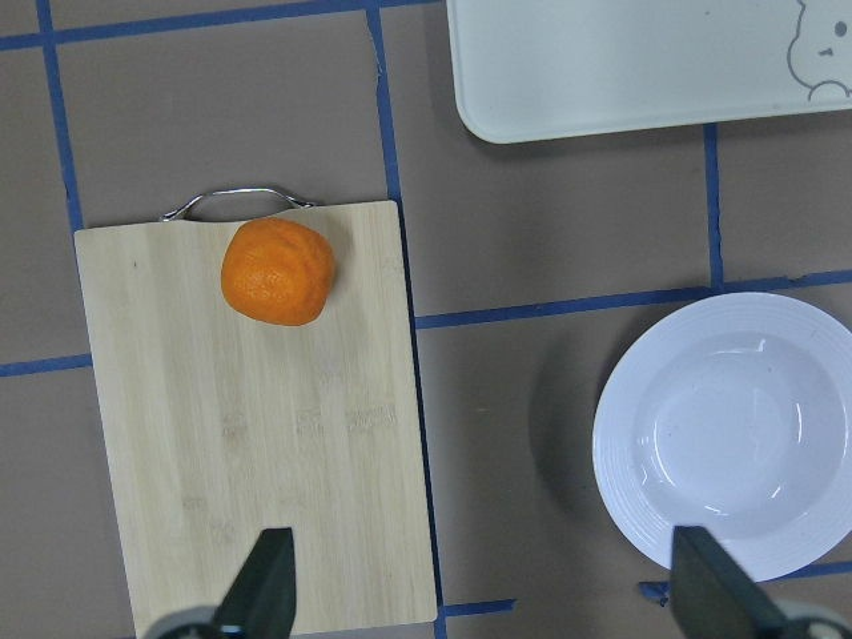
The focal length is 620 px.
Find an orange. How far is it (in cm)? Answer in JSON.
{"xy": [276, 272], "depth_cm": 39.2}
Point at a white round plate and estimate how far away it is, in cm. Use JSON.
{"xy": [730, 429], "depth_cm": 48.2}
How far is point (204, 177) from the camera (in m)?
0.464
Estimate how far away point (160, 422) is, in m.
0.471
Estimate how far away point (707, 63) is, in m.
0.454
